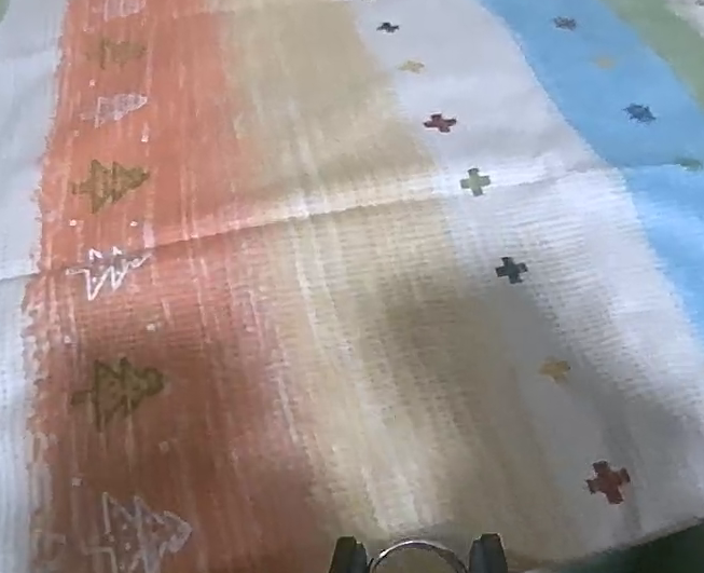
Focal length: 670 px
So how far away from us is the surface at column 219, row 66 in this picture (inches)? Maybe 16.2 in.
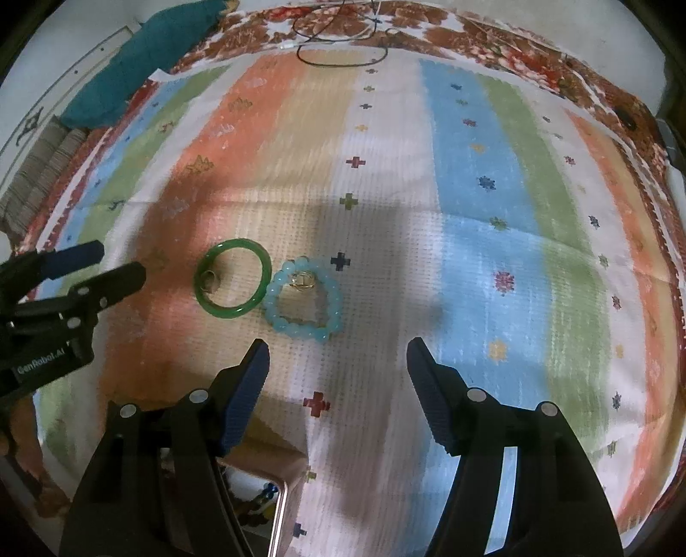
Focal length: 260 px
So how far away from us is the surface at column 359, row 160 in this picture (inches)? Maybe 9.9 in.
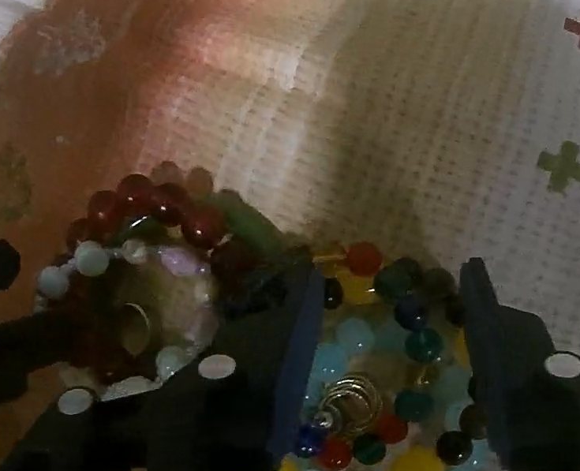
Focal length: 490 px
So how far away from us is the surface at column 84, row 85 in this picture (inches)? Maybe 6.8 in.
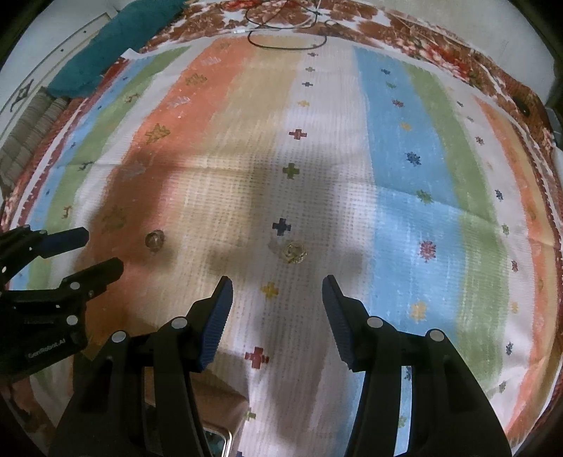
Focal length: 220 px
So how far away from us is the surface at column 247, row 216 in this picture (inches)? Maybe 7.6 in.
